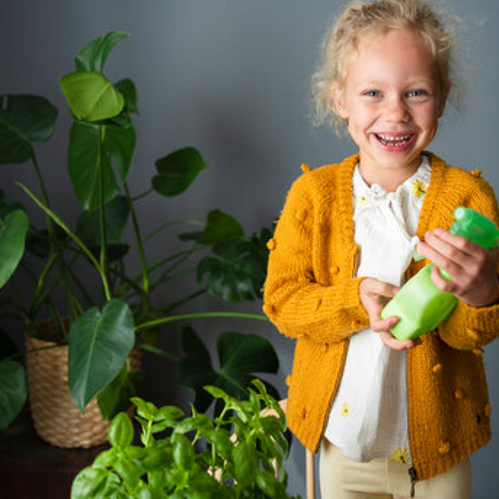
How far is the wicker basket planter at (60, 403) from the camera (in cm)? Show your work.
Edges: (26, 367), (140, 367)
Physical size ~ 26.2 cm
Size in the image = 140 - 26 = 114 px
Focal length ~ 690 px
Depth = focal length * physical size / size in the image = 690 * 26.2 / 114 = 158.6 cm
